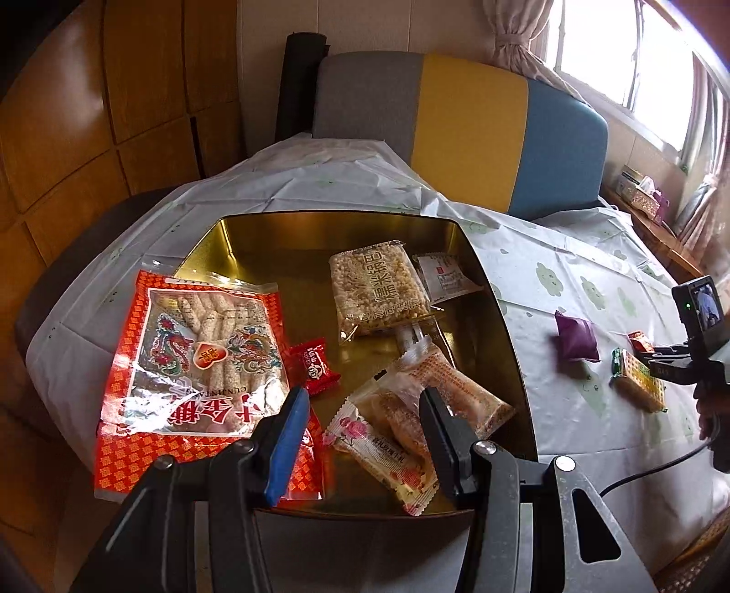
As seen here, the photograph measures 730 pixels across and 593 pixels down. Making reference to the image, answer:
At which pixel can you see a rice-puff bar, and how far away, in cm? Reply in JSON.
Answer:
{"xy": [379, 285], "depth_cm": 23.5}

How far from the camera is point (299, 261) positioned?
0.307m

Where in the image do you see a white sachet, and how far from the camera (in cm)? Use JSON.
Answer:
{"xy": [445, 276], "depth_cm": 25.0}

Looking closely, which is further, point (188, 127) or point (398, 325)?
point (188, 127)

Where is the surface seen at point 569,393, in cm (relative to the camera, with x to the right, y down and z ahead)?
(19.4, 7.0, 20.3)

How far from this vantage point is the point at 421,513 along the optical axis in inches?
5.61

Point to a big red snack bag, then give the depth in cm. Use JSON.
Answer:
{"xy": [196, 365], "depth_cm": 16.9}

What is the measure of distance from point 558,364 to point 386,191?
0.377 meters

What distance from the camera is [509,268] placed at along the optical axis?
32.0cm

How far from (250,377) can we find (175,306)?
0.307ft

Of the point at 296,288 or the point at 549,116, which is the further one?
the point at 549,116

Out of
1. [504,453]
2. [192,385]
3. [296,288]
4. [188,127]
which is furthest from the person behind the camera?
[188,127]

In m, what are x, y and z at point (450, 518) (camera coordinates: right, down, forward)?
(0.057, 0.129, 0.141)

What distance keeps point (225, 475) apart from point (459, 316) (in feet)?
0.780

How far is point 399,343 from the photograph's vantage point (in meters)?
0.218

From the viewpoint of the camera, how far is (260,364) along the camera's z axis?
189 mm

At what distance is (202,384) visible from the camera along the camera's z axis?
162 mm

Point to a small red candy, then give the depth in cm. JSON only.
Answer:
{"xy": [313, 365], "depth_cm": 19.6}

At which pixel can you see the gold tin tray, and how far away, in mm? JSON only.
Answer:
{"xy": [292, 237], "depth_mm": 310}

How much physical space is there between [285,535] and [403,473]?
0.285 feet

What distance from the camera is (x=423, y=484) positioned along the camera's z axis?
0.145 meters

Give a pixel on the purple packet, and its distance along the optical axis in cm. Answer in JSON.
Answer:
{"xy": [576, 340], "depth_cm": 21.9}

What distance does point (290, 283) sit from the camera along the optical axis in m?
0.283
